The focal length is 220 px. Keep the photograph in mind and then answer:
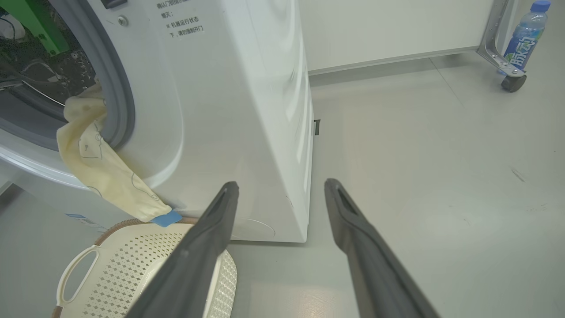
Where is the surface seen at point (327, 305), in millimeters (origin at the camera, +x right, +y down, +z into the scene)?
(79, 266, 385)

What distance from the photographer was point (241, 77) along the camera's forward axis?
189 mm

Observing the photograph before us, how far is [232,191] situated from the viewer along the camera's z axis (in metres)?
0.096

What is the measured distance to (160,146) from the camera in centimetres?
30.2

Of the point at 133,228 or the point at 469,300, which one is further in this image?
the point at 133,228

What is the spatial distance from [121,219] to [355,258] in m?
0.573

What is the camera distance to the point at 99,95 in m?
0.346

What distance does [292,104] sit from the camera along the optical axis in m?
0.370

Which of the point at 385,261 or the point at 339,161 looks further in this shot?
the point at 339,161

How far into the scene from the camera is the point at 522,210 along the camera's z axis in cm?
41.6

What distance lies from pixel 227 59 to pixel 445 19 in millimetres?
793

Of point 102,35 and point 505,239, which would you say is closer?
point 102,35

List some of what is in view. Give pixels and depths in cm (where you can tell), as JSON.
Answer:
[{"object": "basket", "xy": [132, 264], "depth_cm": 48.4}, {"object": "washing machine", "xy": [247, 110], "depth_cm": 21.4}, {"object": "drink bottle", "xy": [526, 35]}, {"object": "clothes", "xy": [101, 172], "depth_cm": 33.1}, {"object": "grey gasket", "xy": [118, 93], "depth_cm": 23.8}]

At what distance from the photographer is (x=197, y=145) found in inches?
10.21

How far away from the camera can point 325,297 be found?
1.296ft

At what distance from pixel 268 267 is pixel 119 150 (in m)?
0.351

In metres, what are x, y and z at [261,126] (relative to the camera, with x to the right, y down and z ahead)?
(-0.022, -0.033, 0.228)

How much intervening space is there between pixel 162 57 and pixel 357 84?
0.783 meters
